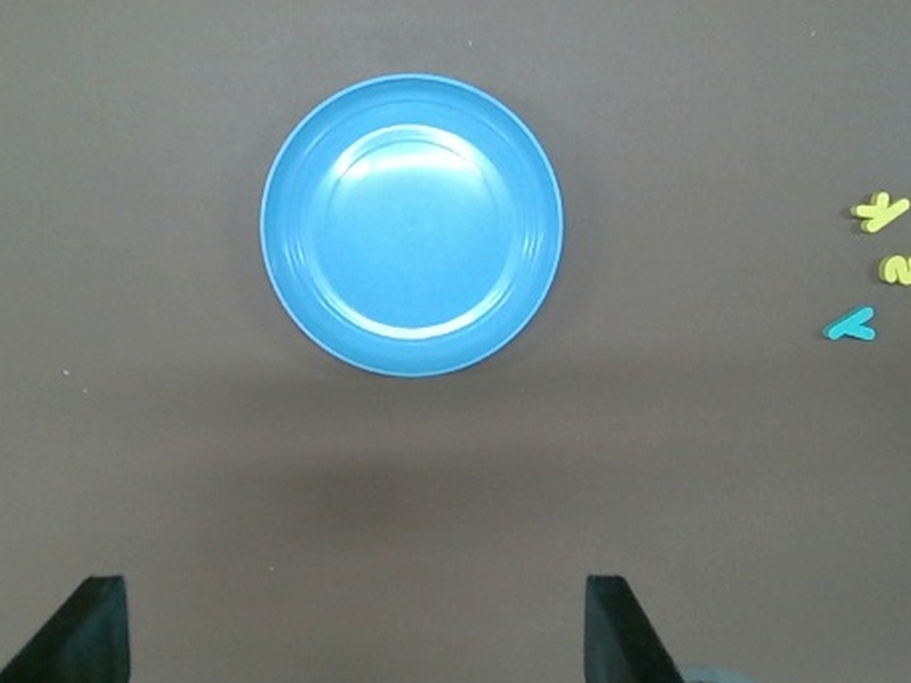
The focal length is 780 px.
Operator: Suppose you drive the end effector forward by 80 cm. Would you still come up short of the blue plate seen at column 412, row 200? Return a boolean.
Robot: False
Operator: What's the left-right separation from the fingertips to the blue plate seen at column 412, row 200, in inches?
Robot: Something like 0.5 in right.
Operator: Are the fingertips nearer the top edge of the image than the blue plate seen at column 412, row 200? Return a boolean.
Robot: False.
